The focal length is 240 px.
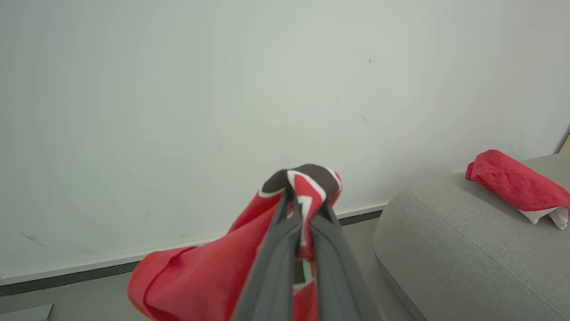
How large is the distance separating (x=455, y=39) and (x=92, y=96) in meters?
0.977

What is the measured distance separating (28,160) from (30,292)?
0.409 meters

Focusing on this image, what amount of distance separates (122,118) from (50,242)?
0.393m

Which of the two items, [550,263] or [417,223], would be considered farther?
[417,223]

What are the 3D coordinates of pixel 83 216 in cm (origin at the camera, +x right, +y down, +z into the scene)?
(-50.7, 14.1, 61.8)

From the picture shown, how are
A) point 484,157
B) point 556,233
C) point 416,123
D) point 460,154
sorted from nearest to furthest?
1. point 556,233
2. point 484,157
3. point 416,123
4. point 460,154

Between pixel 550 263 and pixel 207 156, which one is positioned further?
pixel 207 156

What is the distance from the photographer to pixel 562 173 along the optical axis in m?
0.608

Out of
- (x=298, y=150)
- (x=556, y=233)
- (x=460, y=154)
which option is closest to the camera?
(x=556, y=233)

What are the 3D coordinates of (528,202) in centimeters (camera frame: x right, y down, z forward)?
(48.9, 8.5, 44.5)

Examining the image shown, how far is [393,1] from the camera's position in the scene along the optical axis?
611mm

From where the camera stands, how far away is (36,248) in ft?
2.016

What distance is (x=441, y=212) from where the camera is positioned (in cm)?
52.6

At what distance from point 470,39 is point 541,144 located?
960mm

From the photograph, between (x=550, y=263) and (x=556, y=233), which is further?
(x=556, y=233)

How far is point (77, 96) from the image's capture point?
0.502 m

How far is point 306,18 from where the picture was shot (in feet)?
1.868

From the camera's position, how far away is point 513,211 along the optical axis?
482 mm

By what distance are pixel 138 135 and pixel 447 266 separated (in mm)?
737

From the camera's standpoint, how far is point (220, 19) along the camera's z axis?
0.520 m

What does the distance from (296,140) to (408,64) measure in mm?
406

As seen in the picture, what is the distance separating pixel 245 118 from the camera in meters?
0.634

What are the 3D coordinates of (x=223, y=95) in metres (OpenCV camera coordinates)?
(-0.147, -0.155, 0.592)
